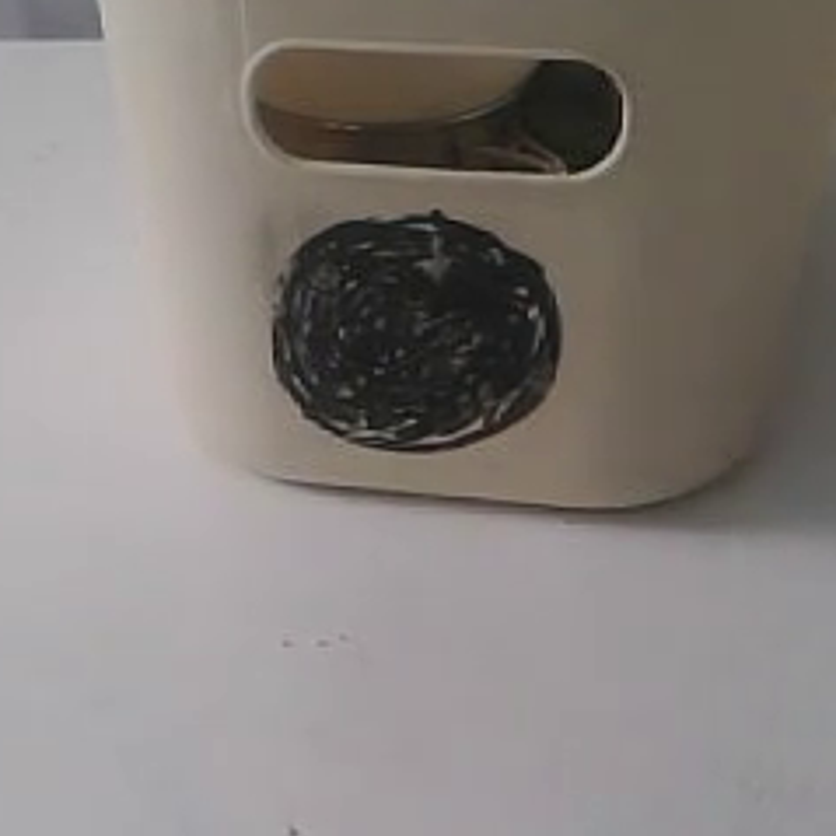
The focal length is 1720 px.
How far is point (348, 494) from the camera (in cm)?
43.4
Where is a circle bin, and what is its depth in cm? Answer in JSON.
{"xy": [550, 341], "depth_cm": 38.5}
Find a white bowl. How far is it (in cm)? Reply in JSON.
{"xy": [365, 89], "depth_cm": 37.7}
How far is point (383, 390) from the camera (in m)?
0.403
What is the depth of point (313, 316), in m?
0.395
